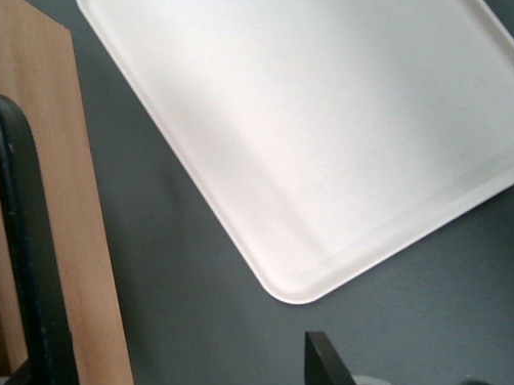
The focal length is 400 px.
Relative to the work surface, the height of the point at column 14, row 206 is 26.7 centimetres.
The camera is 36.2 centimetres above the work surface.
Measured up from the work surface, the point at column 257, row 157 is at 0.0 centimetres.
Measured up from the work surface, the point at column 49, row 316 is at 26.5 centimetres.
